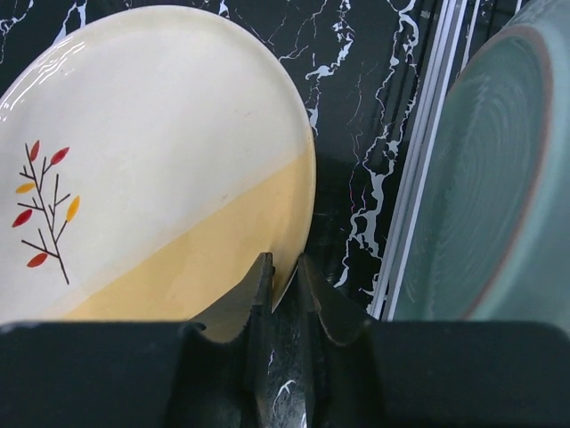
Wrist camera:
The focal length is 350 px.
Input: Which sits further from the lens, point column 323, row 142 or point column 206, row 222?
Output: Point column 323, row 142.
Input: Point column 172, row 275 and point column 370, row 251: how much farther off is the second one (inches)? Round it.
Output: 3 inches.
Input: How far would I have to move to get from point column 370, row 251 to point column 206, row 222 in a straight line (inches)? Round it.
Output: 5 inches.
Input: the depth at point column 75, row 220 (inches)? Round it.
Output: 8 inches.
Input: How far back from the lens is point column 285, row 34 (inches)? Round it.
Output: 11 inches.
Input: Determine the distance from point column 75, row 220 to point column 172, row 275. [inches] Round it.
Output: 3 inches.
